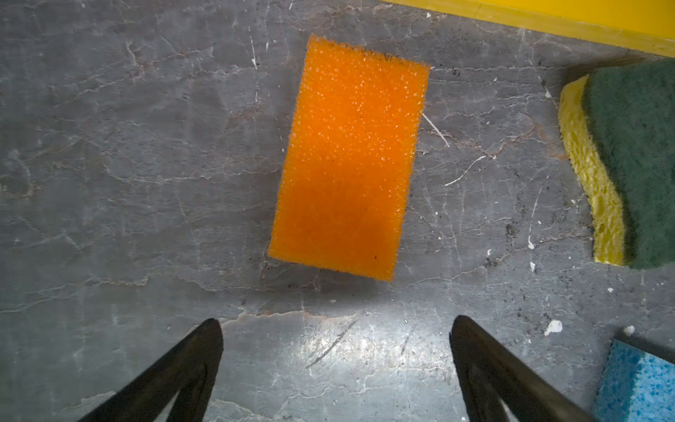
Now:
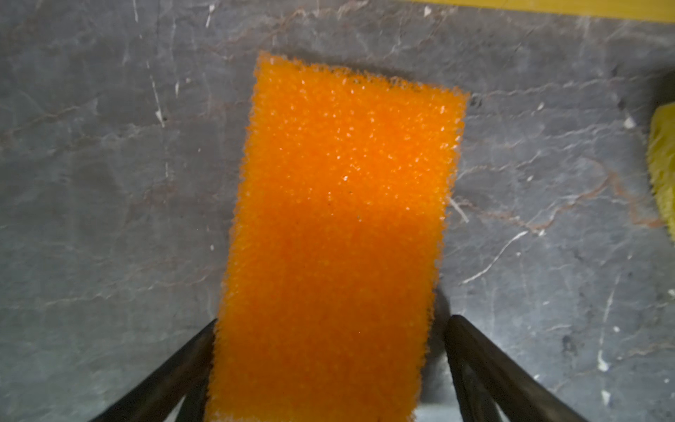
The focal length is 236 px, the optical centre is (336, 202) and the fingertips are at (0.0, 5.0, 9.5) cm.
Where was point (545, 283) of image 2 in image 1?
[496, 189]
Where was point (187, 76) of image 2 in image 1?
[274, 38]
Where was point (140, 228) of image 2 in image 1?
[235, 133]
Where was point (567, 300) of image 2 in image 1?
[510, 202]
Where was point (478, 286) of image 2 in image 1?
[454, 188]
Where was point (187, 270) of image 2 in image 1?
[265, 164]
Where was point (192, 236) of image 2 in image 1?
[270, 141]
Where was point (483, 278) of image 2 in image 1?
[457, 183]
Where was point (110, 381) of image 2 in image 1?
[205, 236]
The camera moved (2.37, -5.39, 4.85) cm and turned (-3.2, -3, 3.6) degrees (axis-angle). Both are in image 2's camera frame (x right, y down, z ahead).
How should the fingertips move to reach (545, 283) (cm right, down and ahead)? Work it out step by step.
Match in image 1: (496, 189)
Lens distortion: small
Corrected for the turn = (496, 189) rotated by (3.2, 3, -3.6) degrees = (514, 164)
Disparity in y = 164 - 283 = -119 px
Pixels from centre = 164 - 202 = -38 px
Depth = (focal length · move down - pixels from centre · move ahead) / disparity = (236 · (-5.39) - (-38) · 4.85) / (-119) = (-1272.04 - (-184.3)) / (-119) = -1087.74 / (-119) = 9.1 cm
Right of the camera = (x - centre x) · depth / focal length = (545 - 336) · 9.1 / 236 = 8.1 cm
Down from the camera = (y - centre y) · depth / focal length = (283 - 202) · 9.1 / 236 = 3.1 cm
Offset = (right, down, depth) - fingertips = (8.1, 3.1, 9.1) - (0.0, 5.0, 9.5) = (8.1, -1.9, -0.4) cm
Between the fingers? no
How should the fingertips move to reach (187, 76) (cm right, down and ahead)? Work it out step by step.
Match in image 1: (274, 38)
Lens distortion: small
Corrected for the turn = (274, 38) rotated by (3.2, 3, -3.6) degrees = (274, 24)
Disparity in x = 274 - 187 = 87 px
Pixels from centre = 274 - 336 = -62 px
Depth = (focal length · move right - pixels from centre · move ahead) / disparity = (236 · 2.37 - (-62) · 4.85) / 87 = (559.32 - (-300.7)) / 87 = 860.02 / 87 = 9.9 cm
Right of the camera ≈ -6.3 cm
Down from the camera ≈ -4.9 cm
Offset = (right, down, depth) - fingertips = (-6.3, -4.9, 9.9) - (0.0, 5.0, 9.5) = (-6.3, -9.9, 0.4) cm
Between the fingers? no
